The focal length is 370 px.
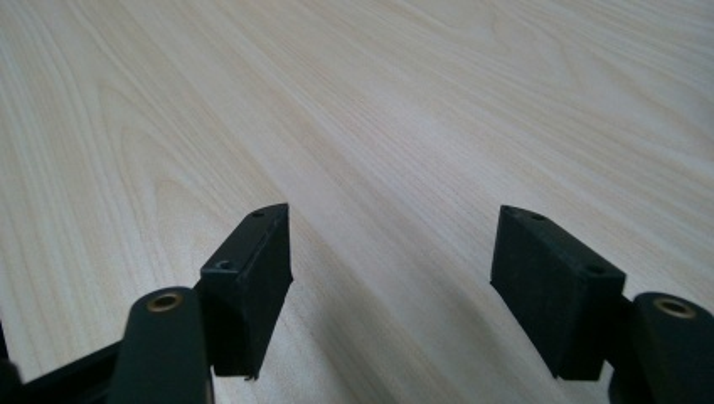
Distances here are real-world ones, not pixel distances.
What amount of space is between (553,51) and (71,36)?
272 mm

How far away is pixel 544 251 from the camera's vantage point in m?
0.075

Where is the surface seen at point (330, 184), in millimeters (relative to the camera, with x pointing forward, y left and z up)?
(144, 10, 7)

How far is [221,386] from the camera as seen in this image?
10.9 centimetres

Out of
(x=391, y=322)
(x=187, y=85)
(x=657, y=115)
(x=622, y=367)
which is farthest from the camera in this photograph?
(x=187, y=85)

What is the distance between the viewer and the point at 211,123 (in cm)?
16.9

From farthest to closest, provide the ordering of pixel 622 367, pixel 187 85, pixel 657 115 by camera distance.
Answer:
1. pixel 187 85
2. pixel 657 115
3. pixel 622 367

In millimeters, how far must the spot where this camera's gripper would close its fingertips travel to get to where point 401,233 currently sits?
20

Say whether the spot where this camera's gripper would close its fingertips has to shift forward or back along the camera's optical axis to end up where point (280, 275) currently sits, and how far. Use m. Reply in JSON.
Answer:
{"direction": "back", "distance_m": 0.023}

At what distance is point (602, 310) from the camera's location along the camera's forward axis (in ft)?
0.214

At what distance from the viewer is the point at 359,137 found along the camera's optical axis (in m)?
0.156

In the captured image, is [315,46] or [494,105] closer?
[494,105]

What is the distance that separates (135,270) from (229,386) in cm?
5.7

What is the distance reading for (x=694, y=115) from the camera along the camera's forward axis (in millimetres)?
144

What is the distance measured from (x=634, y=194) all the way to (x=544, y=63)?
0.074 m

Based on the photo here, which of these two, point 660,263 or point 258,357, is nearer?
point 258,357

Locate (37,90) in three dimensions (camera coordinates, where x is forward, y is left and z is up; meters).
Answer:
(0.195, 0.171, 0.060)

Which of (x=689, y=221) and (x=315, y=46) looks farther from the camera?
(x=315, y=46)

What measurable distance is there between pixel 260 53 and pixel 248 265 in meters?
0.158

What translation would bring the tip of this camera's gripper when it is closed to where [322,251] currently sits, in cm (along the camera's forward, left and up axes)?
(1.7, 2.1, -1.1)

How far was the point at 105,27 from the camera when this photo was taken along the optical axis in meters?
0.222

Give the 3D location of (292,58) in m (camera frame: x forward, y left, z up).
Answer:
(0.188, 0.033, 0.074)

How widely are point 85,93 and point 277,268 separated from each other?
17.7cm

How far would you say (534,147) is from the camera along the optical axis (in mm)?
144

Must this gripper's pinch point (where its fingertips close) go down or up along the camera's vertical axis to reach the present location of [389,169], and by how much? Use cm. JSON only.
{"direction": "up", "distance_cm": 1.9}

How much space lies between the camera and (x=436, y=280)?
4.72 inches

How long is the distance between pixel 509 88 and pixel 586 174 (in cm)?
5.1
